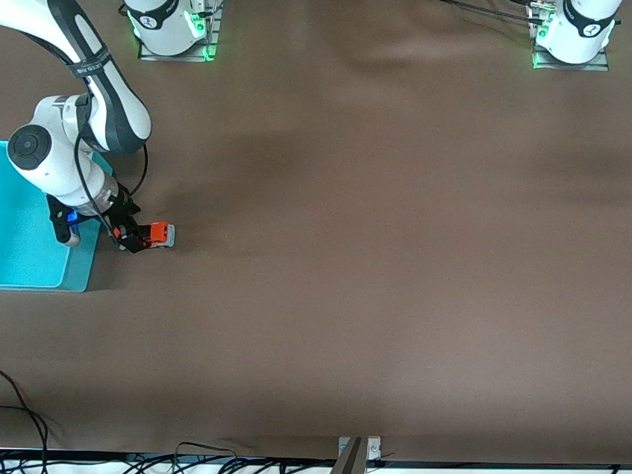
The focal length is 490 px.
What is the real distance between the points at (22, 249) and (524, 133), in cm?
119.0
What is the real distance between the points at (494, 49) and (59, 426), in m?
1.308
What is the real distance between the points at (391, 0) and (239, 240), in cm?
73.9
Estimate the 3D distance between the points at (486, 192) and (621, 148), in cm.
34.7
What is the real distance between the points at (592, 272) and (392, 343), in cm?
46.7
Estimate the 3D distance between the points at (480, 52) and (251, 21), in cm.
60.6
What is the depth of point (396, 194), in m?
1.131
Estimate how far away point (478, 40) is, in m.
1.253
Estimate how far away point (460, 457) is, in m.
0.958
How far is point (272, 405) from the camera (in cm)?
98.3
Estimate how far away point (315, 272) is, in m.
1.072
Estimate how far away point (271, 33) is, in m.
1.274
